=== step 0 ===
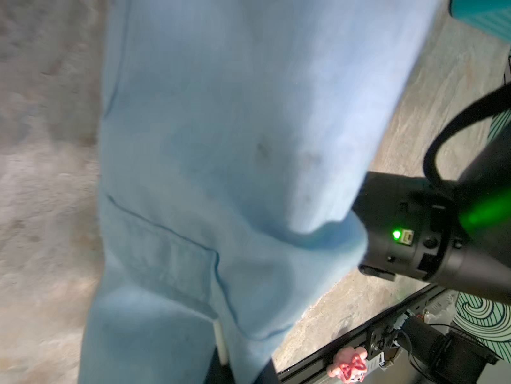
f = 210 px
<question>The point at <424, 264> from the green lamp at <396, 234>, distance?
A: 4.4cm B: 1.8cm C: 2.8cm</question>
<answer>B</answer>
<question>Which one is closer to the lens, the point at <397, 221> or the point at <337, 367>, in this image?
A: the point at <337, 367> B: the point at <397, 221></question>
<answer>B</answer>
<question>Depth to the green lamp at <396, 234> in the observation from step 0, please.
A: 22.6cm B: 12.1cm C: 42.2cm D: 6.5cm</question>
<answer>B</answer>
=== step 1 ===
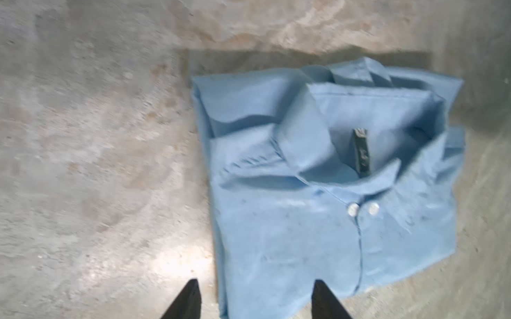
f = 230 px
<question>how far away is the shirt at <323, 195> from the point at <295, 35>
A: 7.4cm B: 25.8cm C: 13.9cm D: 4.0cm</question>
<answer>C</answer>
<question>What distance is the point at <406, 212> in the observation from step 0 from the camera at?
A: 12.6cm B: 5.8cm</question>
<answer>A</answer>
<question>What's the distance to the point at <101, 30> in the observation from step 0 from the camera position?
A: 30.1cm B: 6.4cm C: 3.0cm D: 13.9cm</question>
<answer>D</answer>
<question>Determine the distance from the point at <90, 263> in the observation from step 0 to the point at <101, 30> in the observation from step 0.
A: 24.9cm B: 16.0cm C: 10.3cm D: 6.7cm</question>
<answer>B</answer>
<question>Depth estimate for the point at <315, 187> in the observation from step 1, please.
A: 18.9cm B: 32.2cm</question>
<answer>A</answer>
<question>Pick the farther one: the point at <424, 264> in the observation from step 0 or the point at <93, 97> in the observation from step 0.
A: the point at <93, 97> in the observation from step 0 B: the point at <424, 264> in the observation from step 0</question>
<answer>A</answer>
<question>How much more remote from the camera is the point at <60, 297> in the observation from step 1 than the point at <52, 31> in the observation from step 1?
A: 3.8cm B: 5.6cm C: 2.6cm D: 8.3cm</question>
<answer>C</answer>
